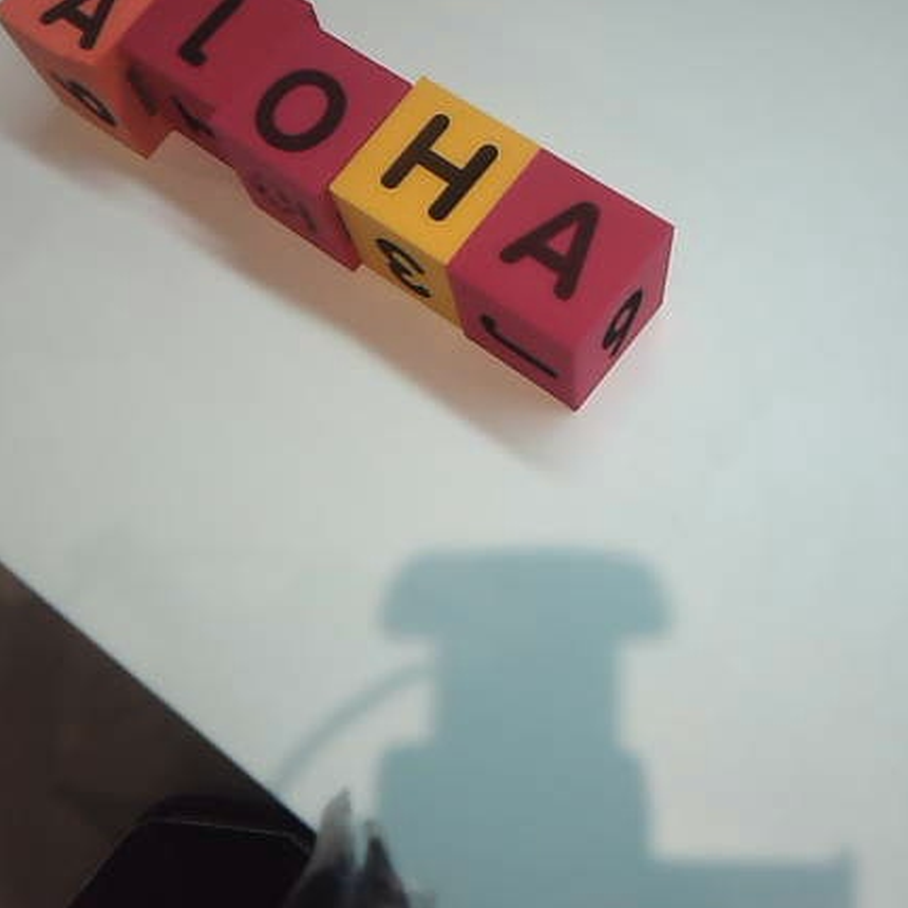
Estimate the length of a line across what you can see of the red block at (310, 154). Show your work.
Physical size ≈ 6.7 cm
Edge pixels: (270, 214), (373, 62)
Apparent size = √((373 − 270)² + (214 − 62)²) = 184 px
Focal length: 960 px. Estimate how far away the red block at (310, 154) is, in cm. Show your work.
Distance = focal length × physical size / apparent size = 960 × 6.7 / 184 = 35.0 cm
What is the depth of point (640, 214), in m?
0.292
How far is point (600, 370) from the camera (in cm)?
32.2
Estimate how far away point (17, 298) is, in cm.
37.6
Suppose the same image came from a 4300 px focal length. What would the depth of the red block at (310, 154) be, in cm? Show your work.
Distance = focal length × physical size / apparent size = 4300 × 6.7 / 184 = 156.6 cm
